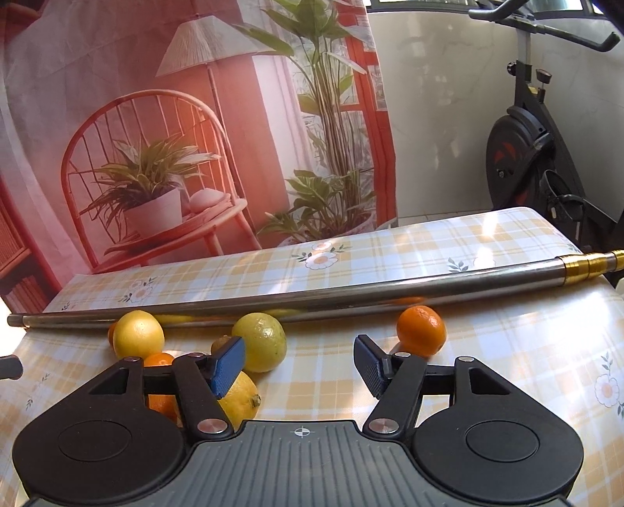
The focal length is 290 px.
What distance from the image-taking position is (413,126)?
42.01 inches

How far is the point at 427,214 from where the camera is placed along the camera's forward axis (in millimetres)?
1288

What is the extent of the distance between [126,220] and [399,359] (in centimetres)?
67.3

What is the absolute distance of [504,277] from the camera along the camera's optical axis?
21.3 cm

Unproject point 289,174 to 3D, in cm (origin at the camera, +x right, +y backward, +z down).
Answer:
(-2.3, -73.3, -25.7)

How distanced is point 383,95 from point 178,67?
580 mm

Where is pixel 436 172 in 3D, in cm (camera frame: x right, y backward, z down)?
(63.5, -117.4, -45.9)

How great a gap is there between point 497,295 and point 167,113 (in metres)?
0.67

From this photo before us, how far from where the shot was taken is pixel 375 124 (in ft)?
2.49

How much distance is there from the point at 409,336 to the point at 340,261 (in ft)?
0.51

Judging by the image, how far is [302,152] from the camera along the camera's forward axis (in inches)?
28.30

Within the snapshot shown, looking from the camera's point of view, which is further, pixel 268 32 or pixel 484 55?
pixel 484 55

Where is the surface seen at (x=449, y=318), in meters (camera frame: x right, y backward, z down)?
(0.130, -0.225, 0.040)

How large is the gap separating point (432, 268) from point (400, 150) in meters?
1.04

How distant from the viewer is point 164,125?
0.53 m

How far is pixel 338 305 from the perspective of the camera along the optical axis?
9.76 inches

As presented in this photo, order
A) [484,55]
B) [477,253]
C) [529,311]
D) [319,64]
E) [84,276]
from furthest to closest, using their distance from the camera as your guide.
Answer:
[484,55] > [319,64] > [84,276] > [477,253] > [529,311]

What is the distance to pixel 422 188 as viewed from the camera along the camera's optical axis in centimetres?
122.1

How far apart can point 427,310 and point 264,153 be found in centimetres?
60.2

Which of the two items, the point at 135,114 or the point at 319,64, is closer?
the point at 135,114

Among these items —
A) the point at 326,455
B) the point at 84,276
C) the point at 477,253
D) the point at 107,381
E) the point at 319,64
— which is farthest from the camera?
the point at 319,64

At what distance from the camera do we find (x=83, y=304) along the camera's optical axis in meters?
0.41

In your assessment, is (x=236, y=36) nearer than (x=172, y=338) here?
No
